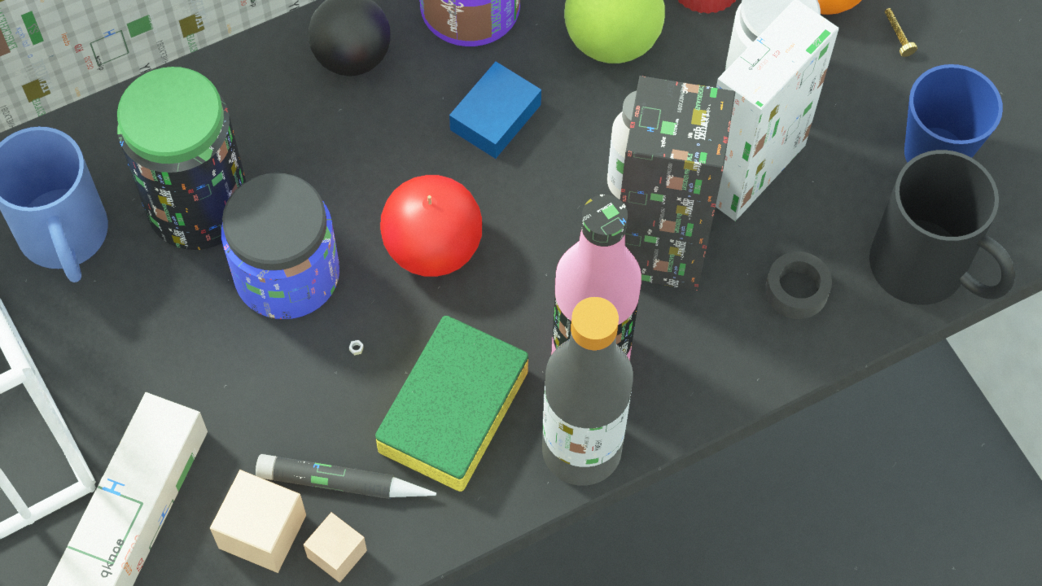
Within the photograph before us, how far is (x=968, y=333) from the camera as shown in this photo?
2319mm

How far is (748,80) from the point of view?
4.430 ft

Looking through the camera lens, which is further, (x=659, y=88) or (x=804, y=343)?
(x=804, y=343)

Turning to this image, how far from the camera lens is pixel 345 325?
145.2 cm

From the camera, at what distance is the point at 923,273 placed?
1.42 meters

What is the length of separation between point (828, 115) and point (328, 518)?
53.0 cm

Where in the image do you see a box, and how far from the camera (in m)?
[772,102], 1.354 m

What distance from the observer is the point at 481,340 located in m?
1.41

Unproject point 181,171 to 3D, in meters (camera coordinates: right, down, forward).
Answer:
(-0.246, -0.088, 1.362)

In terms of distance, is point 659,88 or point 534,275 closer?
point 659,88

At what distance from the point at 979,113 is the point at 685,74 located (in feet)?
0.79

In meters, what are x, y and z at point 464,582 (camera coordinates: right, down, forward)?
(-0.068, 0.345, 2.244)

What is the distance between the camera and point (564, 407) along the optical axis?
1.27 meters

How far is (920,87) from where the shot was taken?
4.824 ft

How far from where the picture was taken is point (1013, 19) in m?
1.58

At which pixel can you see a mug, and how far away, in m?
(941, 209), 1.468 m

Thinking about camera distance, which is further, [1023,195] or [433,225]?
[1023,195]

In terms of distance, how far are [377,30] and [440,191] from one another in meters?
0.17

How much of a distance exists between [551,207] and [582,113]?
0.09 metres
